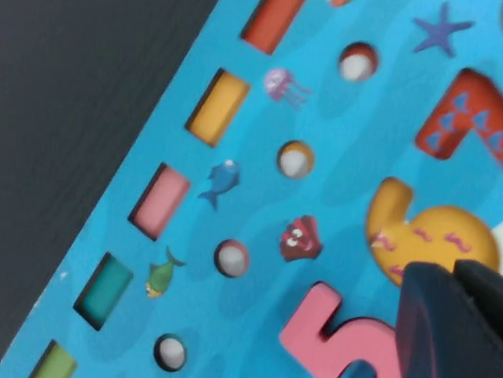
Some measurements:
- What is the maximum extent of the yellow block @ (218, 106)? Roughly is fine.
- It's about 2 centimeters long.
